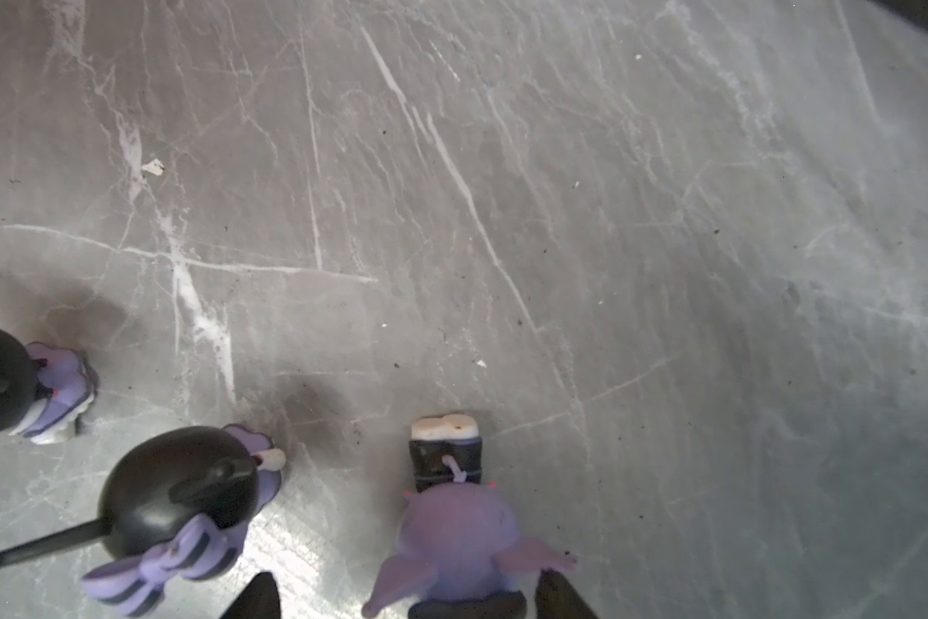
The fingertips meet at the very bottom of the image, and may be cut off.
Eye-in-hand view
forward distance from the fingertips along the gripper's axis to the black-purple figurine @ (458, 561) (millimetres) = 15
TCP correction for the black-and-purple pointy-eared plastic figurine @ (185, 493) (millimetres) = 50 to the left, 18 up
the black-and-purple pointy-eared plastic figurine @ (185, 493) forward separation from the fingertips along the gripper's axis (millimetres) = 10
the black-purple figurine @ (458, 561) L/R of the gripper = right
